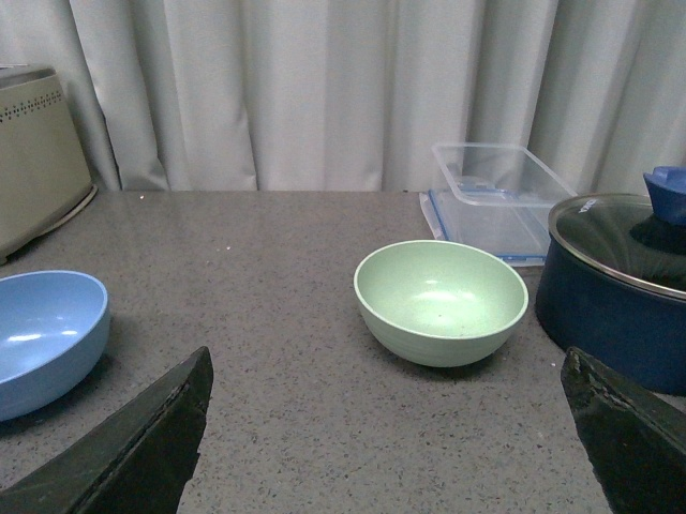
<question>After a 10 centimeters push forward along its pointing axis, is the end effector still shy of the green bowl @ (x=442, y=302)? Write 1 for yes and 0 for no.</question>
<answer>1</answer>
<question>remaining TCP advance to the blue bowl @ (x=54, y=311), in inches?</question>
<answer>8.6 inches forward.</answer>
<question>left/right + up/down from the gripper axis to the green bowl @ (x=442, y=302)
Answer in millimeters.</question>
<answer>Move 83 millimeters right and 162 millimeters down.</answer>
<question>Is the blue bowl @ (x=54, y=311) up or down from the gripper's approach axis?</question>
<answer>Shift down.</answer>
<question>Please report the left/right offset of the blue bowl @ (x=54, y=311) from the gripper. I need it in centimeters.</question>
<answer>Should be 25.8 centimeters left.</answer>
